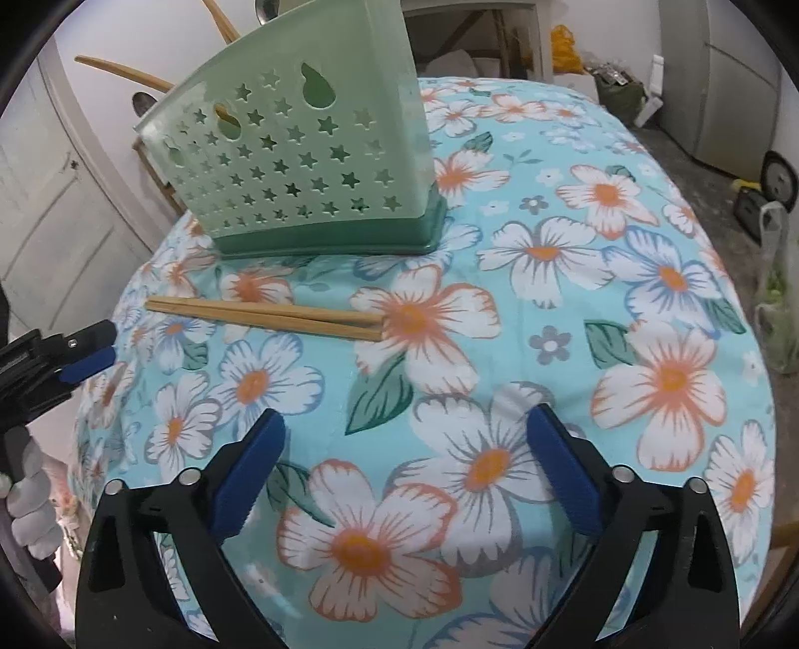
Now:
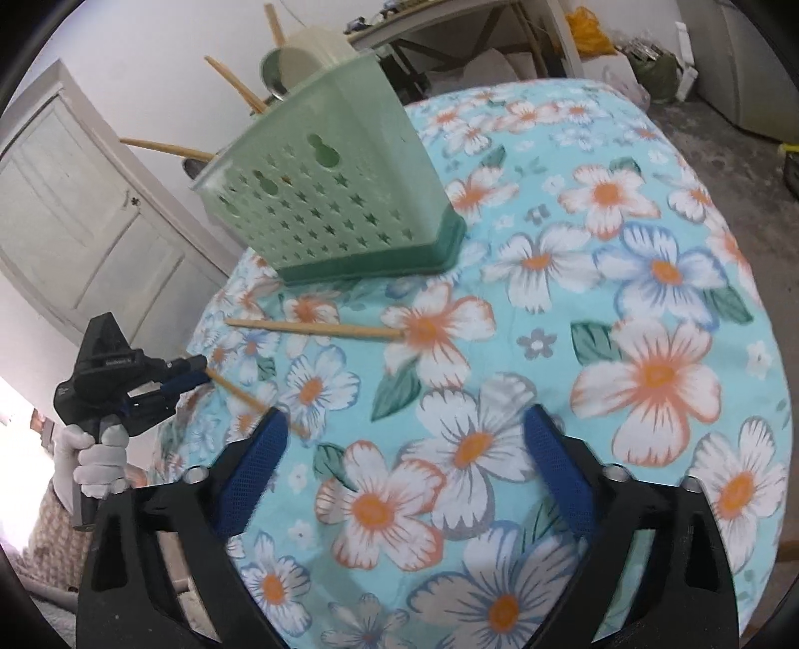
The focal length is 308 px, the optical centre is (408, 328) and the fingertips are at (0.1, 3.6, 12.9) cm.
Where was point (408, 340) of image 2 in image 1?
[388, 330]
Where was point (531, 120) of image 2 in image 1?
[518, 113]
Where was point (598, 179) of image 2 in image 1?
[596, 180]
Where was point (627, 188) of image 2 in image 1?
[626, 193]
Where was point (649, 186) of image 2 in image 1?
[645, 195]
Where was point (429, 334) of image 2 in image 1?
[416, 325]
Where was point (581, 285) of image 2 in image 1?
[591, 283]
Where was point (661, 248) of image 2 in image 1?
[665, 255]
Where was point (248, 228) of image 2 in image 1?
[190, 184]
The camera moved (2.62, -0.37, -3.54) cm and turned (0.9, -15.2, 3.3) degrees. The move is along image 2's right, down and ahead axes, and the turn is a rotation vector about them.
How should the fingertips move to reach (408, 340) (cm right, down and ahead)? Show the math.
Same point in image 1: (388, 330)
Lens distortion: small
Corrected for the turn = (388, 330) rotated by (-0.9, 15.2, -3.3) degrees = (471, 334)
Disparity in x = 471 − 408 = 63 px
Pixels from centre = 471 − 408 = 63 px
Depth = (focal length × move right − pixels from centre × move ahead) / disparity = (308 × 2.62 − 63 × (-3.54)) / 63 = (806.96 − (-223.02)) / 63 = 1029.98 / 63 = 16.3 cm
Right of the camera = (x − centre x) × depth / focal length = (408 − 408) × 16.3 / 308 = 0.0 cm
Down from the camera = (y − centre y) × depth / focal length = (340 − 328) × 16.3 / 308 = 0.6 cm
From the fingertips = (right, down, depth) − fingertips = (0.0, 0.6, 16.3) − (0.1, 3.6, 12.9) = (-0.1, -3.0, 3.4) cm
Between the fingers? no
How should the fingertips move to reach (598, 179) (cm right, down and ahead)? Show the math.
Same point in image 1: (596, 180)
Lens distortion: significant, but it mostly cancels in the depth
Corrected for the turn = (596, 180) rotated by (-0.9, 15.2, -3.3) degrees = (719, 136)
Disparity in x = 719 − 598 = 121 px
Pixels from centre = 719 − 408 = 311 px
Depth = (focal length × move right − pixels from centre × move ahead) / disparity = (308 × 2.62 − 311 × (-3.54)) / 121 = (806.96 − (-1100.94)) / 121 = 1907.9 / 121 = 15.8 cm
Right of the camera ≈ 12.6 cm
Down from the camera ≈ -9.9 cm
From the fingertips = (right, down, depth) − fingertips = (12.6, -9.9, 15.8) − (0.1, 3.6, 12.9) = (12.5, -13.5, 2.9) cm
Between the fingers? no
